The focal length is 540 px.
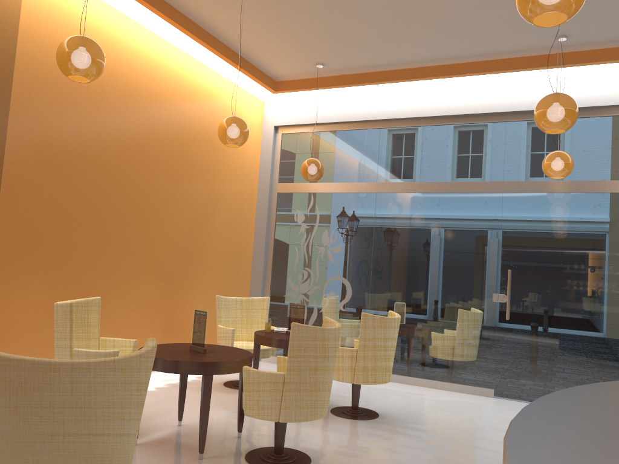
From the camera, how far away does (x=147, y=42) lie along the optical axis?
5870mm

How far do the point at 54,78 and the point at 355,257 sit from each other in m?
4.26

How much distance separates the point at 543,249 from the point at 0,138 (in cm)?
576

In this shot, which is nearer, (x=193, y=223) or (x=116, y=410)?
(x=116, y=410)

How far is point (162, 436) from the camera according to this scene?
4178 mm

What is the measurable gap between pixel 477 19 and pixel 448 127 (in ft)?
5.90

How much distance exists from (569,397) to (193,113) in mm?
6015

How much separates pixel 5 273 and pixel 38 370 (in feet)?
10.0

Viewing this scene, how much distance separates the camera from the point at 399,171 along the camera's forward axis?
7233 millimetres

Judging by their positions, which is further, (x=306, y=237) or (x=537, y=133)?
(x=306, y=237)

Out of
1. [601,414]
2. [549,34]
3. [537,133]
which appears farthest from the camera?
[537,133]

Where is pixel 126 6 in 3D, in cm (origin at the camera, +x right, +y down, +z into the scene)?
(-184, -226, 538)

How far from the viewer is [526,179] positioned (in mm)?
6537

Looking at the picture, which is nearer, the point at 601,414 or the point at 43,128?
the point at 601,414

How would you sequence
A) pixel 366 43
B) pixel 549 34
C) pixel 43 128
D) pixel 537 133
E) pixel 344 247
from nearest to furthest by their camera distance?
pixel 43 128
pixel 549 34
pixel 366 43
pixel 537 133
pixel 344 247

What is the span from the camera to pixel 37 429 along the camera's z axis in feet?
6.11

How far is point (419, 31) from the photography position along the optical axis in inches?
226

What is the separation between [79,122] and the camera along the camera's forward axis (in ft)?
16.7

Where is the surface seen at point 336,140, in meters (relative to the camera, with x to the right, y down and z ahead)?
(0.39, -1.31, 7.68)

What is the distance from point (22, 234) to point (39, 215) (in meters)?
0.24

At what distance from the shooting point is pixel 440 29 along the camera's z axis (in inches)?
223

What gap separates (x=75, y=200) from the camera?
507 centimetres

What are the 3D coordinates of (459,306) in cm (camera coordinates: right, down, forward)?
(188, 93, 673)
